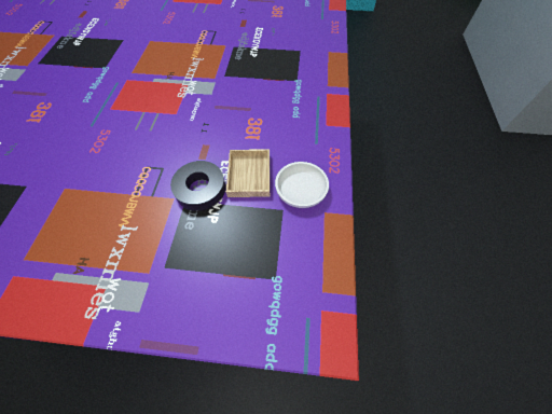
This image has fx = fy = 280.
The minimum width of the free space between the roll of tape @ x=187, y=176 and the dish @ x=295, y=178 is 7 cm.
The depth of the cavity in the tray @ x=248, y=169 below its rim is 1 cm.
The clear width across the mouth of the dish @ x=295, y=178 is 7 cm.
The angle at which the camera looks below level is 60 degrees.
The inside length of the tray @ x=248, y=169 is 7 cm.
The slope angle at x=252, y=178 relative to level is 0 degrees.
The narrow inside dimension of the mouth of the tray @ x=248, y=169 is 5 cm.
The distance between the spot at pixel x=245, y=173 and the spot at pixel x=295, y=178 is 7 cm.
